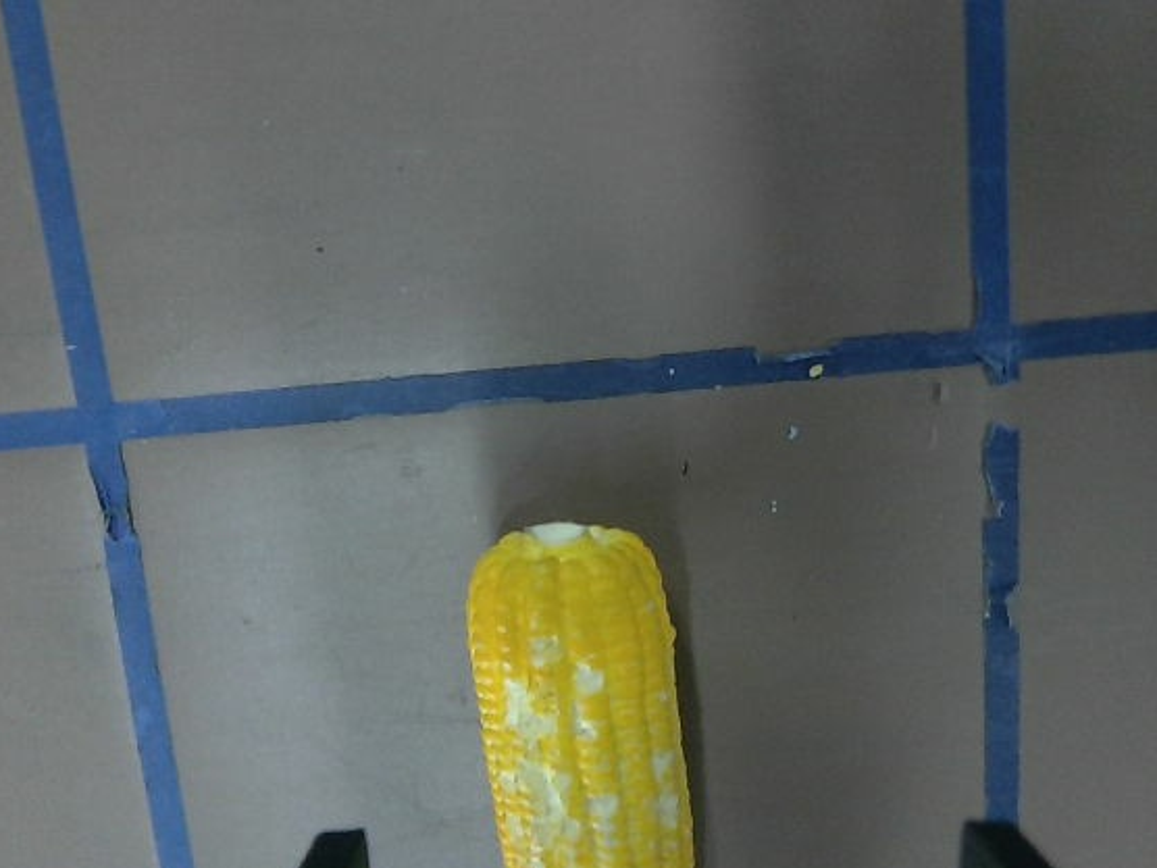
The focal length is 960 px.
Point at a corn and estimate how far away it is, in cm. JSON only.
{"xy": [569, 615], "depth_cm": 22.0}
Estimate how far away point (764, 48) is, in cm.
24.0
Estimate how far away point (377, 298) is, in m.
0.25
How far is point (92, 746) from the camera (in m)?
0.28
